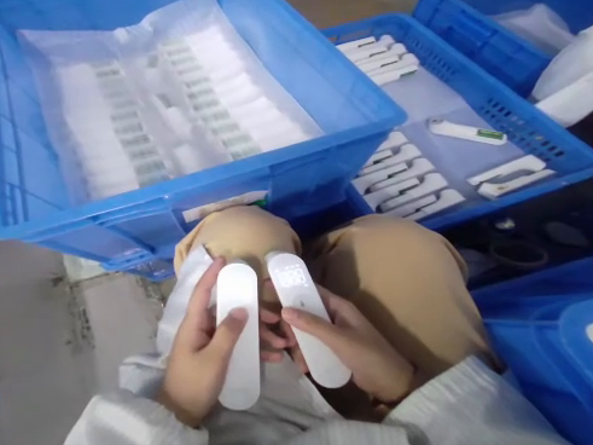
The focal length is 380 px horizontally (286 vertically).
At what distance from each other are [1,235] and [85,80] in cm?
46.1

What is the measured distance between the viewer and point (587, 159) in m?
0.738

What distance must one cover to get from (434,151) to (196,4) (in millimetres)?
607

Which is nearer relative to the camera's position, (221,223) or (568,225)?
(221,223)

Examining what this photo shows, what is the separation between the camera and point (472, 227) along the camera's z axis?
2.954 feet

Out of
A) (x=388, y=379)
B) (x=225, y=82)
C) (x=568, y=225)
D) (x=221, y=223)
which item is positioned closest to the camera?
(x=388, y=379)

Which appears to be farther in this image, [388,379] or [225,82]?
[225,82]

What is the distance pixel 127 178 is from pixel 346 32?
72.4 centimetres

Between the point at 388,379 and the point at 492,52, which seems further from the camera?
the point at 492,52

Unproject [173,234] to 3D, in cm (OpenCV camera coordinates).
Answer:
(-18.6, 2.7, 57.1)

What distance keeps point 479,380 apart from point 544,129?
65.6cm

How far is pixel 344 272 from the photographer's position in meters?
0.461

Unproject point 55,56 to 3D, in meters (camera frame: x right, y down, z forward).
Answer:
(-0.430, -0.386, 0.551)

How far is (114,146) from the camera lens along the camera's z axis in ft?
1.777

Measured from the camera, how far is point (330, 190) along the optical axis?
608 mm

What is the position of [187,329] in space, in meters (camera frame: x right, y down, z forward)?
(-0.095, 0.119, 0.345)

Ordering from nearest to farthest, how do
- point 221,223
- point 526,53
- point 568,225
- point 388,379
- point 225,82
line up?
1. point 388,379
2. point 221,223
3. point 225,82
4. point 526,53
5. point 568,225

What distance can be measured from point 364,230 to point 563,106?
63.0cm

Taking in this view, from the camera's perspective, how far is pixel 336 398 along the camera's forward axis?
15.23 inches

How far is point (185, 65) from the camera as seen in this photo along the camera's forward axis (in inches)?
24.66

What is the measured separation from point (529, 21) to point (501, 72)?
572 millimetres

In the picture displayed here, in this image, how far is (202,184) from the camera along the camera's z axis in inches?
13.49

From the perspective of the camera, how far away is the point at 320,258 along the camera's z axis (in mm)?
524
